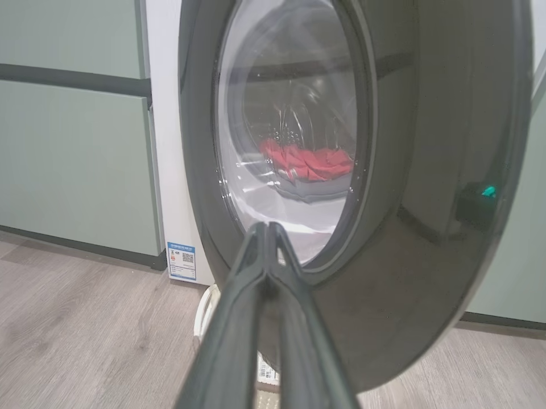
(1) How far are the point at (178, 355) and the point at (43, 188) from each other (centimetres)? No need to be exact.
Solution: Approximately 52cm.
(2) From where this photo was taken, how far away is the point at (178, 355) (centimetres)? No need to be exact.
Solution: 59cm or so.
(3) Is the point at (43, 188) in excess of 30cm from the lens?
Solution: yes
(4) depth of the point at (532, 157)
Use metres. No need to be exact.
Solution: Depth: 0.48m.
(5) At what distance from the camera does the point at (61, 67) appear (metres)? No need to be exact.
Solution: It's roughly 0.53m from the lens.
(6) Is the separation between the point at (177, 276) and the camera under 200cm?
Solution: yes
